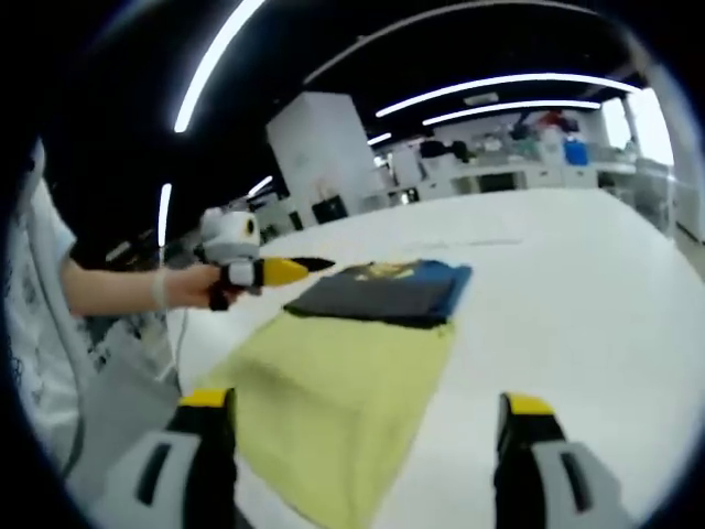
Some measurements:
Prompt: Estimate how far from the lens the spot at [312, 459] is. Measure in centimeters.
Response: 16 centimeters

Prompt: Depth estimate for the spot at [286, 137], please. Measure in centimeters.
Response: 272 centimeters

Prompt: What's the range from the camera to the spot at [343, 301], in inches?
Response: 16 inches

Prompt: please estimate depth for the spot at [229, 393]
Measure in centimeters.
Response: 9 centimeters

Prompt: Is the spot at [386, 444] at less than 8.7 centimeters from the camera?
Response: no

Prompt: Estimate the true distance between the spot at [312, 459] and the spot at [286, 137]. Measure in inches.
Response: 142 inches

